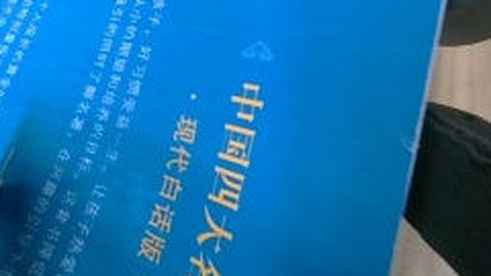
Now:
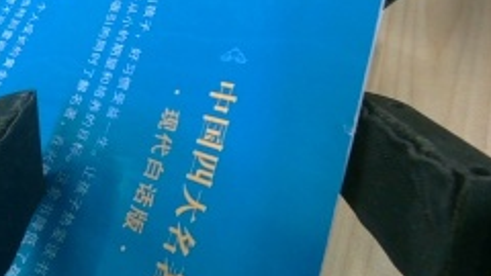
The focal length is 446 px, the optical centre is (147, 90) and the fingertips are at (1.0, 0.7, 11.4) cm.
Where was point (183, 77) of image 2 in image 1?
[200, 78]
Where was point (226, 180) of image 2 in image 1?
[254, 203]
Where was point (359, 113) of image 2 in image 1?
[421, 123]
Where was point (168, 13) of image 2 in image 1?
[180, 3]
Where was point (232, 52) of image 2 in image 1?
[255, 47]
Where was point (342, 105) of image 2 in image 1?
[399, 104]
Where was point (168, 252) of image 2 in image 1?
out of view
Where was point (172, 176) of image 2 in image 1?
[192, 197]
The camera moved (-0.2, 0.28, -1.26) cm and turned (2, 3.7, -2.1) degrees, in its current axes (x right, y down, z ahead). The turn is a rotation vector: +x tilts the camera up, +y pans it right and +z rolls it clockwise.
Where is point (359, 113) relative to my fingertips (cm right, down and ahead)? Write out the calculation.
Match in image 1: (421, 123)
Lens distortion: too large to triangulate
Depth ≈ 8.3 cm
Right of the camera = (x − centre x) × depth / focal length = (359 − 147) × 8.3 / 446 = 3.9 cm
Down from the camera = (y − centre y) × depth / focal length = (113 − 90) × 8.3 / 446 = 0.4 cm
Offset = (right, down, depth) − fingertips = (3.9, 0.4, 8.3) − (1.0, 0.7, 11.4) = (2.9, -0.3, -3.1) cm
Would closing now pinch that exact spot? maybe
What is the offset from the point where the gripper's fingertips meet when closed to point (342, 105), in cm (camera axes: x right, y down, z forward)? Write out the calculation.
Match in image 1: (399, 104)
Lens distortion: small
With the camera's turn undone = (399, 104) rotated by (-2, -3.7, 2.1) degrees = (362, 127)
Disparity in y = 127 − 105 = 22 px
Pixels from centre = 127 − 90 = 37 px
Depth = (focal length × move down − pixels from centre × move ahead) / disparity = (446 × 0.28 − 37 × (-1.26)) / 22 = (124.88 − (-46.62)) / 22 = 171.5 / 22 = 7.8 cm
Right of the camera = (x − centre x) × depth / focal length = (342 − 147) × 7.8 / 446 = 3.4 cm
Down from the camera = (y − centre y) × depth / focal length = (105 − 90) × 7.8 / 446 = 0.3 cm
Offset = (right, down, depth) − fingertips = (3.4, 0.3, 7.8) − (1.0, 0.7, 11.4) = (2.4, -0.4, -3.6) cm
Would closing now pinch that exact spot? maybe
